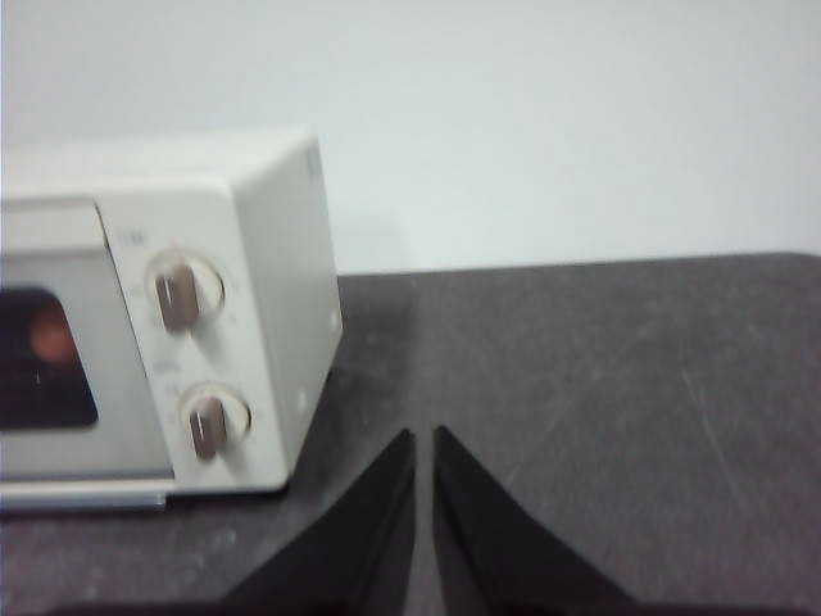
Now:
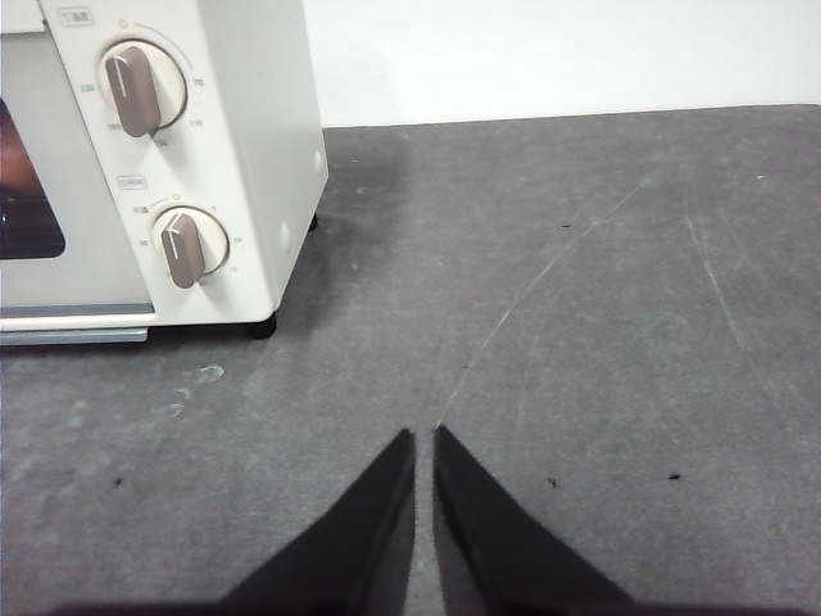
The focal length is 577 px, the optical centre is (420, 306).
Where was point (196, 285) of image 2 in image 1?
[218, 457]
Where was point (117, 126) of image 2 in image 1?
[158, 321]
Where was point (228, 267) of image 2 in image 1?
[249, 440]
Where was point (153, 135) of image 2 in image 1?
[190, 329]
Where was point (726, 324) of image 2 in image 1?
[728, 488]
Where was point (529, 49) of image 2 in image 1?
[526, 206]
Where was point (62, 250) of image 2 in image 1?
[94, 424]
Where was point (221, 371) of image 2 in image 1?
[234, 536]
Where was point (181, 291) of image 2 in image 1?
[202, 464]
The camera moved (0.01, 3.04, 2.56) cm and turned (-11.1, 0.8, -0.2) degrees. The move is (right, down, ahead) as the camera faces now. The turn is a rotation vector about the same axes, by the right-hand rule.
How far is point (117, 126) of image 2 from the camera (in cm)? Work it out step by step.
Same point in image 1: (158, 321)
Lens distortion: small
Without the rotation = (158, 321) rotated by (11.1, -0.8, 0.2) degrees = (145, 207)
Parallax in y = 207 - 126 = 81 px
Pixels from centre = 207 - 306 = -99 px
Depth = (focal length × move down - pixels from centre × move ahead) / parallax = (577 × 3.04 - (-99) × 2.56) / 81 = (1754.08 - (-253.44)) / 81 = 2007.52 / 81 = 24.8 cm
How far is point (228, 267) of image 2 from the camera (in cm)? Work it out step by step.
Same point in image 1: (249, 440)
Lens distortion: small
Without the rotation = (249, 440) rotated by (11.1, -0.8, 0.2) degrees = (244, 326)
Parallax in y = 326 - 267 = 59 px
Pixels from centre = 326 - 306 = 20 px
Depth = (focal length × move down - pixels from centre × move ahead) / parallax = (577 × 3.04 - 20 × 2.56) / 59 = (1754.08 - 51.2) / 59 = 1702.88 / 59 = 28.9 cm
